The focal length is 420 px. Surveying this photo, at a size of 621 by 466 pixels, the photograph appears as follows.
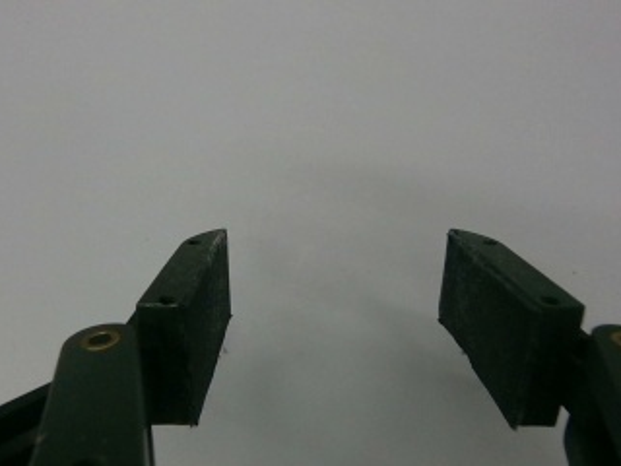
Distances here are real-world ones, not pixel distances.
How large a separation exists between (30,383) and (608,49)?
0.861 feet

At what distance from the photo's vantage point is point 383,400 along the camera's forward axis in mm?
108

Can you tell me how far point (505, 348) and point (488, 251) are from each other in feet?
0.065

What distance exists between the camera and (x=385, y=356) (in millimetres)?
115

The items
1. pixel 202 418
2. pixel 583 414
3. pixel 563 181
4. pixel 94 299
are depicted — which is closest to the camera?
pixel 583 414

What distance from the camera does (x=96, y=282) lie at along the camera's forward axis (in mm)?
130

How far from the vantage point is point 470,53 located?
7.78 inches

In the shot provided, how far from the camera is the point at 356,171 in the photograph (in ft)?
0.509

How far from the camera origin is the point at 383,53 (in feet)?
0.654

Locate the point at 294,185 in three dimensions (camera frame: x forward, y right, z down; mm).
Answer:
(152, -6, -17)

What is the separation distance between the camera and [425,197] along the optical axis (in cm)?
14.7

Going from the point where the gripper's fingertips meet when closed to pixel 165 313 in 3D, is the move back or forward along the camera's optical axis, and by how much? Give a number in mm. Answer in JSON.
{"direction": "back", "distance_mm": 48}

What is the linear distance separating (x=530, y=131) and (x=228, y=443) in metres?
0.154

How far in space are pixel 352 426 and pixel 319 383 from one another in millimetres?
13

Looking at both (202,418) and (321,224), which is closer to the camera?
(202,418)

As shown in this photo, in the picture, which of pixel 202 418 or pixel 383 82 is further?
pixel 383 82

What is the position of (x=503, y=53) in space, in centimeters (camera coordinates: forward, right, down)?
(19.8, 9.0, -8.4)

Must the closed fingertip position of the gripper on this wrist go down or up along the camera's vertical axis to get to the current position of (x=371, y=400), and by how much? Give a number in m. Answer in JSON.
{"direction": "down", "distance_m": 0.037}

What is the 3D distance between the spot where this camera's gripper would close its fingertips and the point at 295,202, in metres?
0.040

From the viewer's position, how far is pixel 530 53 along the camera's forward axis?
0.647 feet

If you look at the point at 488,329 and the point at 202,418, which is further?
the point at 202,418

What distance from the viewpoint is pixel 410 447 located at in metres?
0.102

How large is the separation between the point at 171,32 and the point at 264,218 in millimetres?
135

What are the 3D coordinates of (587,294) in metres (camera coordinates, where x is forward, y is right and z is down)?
(0.125, 0.081, 0.018)

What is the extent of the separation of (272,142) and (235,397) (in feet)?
0.315

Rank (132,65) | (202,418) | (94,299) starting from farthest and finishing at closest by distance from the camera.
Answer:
(132,65), (94,299), (202,418)

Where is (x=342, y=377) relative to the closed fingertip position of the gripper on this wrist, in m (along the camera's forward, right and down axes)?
(-0.001, 0.002, 0.032)
